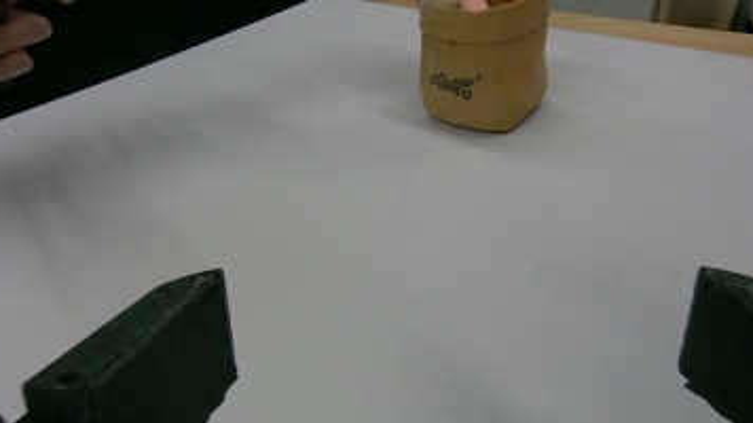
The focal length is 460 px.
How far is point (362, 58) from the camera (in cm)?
43.6
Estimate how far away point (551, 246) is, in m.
0.217
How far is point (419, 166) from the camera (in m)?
0.285
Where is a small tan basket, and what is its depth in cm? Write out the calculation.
Pixel: (485, 75)
Endpoints: (421, 65), (544, 65)
Size in pixels = 544 - 421 = 123 px
Physical size ≈ 7.7 cm
Depth = focal length × physical size / size in pixels = 460 × 7.7 / 123 = 28.8 cm
